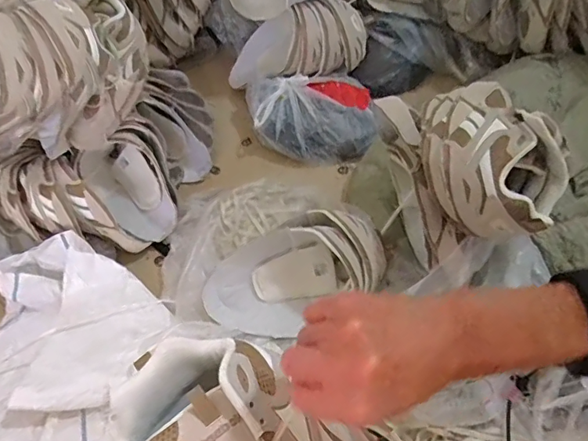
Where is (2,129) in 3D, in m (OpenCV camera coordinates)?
(-0.419, -0.130, 0.665)

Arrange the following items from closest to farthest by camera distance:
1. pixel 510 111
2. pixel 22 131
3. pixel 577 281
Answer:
pixel 577 281 < pixel 510 111 < pixel 22 131

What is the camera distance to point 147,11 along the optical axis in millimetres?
1039

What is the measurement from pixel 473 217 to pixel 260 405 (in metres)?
0.399

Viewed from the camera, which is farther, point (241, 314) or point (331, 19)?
point (331, 19)

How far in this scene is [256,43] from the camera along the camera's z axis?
40.65 inches

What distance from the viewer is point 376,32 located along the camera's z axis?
100.3 centimetres

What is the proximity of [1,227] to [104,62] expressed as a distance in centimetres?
37.5

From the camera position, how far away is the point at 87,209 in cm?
80.3

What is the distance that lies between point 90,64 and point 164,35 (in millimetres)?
450

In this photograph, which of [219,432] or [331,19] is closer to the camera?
[219,432]

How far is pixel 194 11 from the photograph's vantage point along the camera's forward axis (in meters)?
1.057

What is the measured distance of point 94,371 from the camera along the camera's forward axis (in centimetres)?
65.0

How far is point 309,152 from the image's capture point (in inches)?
36.92

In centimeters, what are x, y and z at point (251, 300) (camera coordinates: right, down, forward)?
(-7.0, 13.0, 74.9)

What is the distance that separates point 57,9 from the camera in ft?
2.123

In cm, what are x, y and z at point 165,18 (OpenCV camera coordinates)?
(-29.2, -46.0, 105.5)

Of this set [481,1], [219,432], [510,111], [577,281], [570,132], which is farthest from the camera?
[481,1]

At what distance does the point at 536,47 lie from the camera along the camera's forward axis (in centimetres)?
90.3

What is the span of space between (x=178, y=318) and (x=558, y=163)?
58.0 cm

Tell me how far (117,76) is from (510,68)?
2.332 ft

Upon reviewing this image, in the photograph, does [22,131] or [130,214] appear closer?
[22,131]

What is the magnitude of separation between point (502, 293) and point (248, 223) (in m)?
0.572
